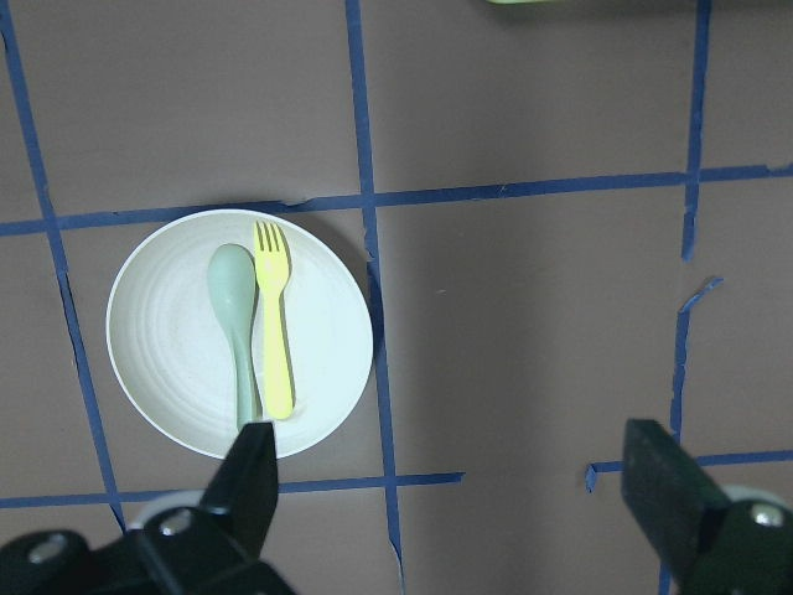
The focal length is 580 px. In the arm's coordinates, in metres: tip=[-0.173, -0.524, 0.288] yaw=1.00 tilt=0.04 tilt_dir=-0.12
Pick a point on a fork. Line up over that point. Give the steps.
Fork: at (270, 253)
Going straight down, the gripper lands at: (423, 254)
Error right in the picture ≈ -0.113 m
Error up in the picture ≈ 0.005 m
Picture right, in the arm's axes = (cos(yaw), sin(yaw)) = (cos(1.00), sin(1.00)) = (0.540, 0.841)
Picture up, in the arm's axes = (-sin(yaw), cos(yaw)) = (-0.841, 0.540)
Move = error right · picture right + error up · picture up = -0.113 · (0.540, 0.841) + 0.005 · (-0.841, 0.540) = (-0.065, -0.092) m
Target = tip + move = (-0.173, -0.524) + (-0.065, -0.092) = (-0.238, -0.616) m
Distance to move = √((-0.065)² + (-0.092)²) = 0.113 m
Lined up before the move (within 0.02 m)? 0.113 ≥ 0.02, so no
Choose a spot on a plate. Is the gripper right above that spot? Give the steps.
Plate: at (166, 340)
Going straight down, the gripper lands at: (423, 254)
Error right in the picture ≈ -0.203 m
Error up in the picture ≈ -0.065 m
Picture right, in the arm's axes = (cos(yaw), sin(yaw)) = (cos(1.00), sin(1.00)) = (0.540, 0.841)
Picture up, in the arm's axes = (-sin(yaw), cos(yaw)) = (-0.841, 0.540)
Move = error right · picture right + error up · picture up = -0.203 · (0.540, 0.841) + (-0.065) · (-0.841, 0.540) = (-0.055, -0.206) m
Target = tip + move = (-0.173, -0.524) + (-0.055, -0.206) = (-0.228, -0.730) m
Distance to move = √((-0.055)² + (-0.206)²) = 0.213 m
Lined up (within 0.02 m)? 0.213 ≥ 0.02, so no
